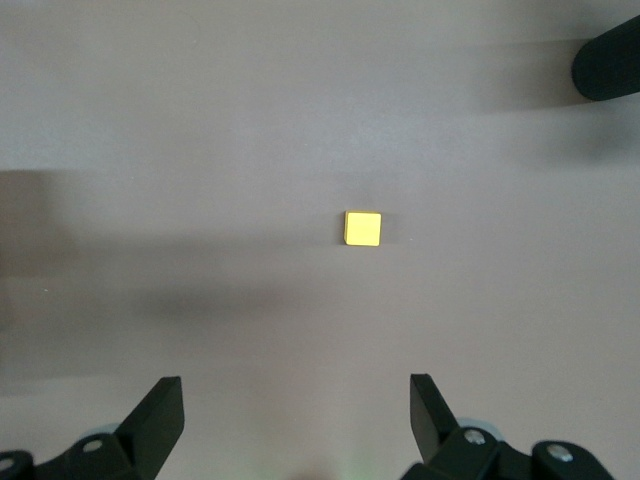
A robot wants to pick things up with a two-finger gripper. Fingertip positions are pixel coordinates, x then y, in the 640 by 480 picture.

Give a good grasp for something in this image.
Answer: [[338, 226], [382, 227]]

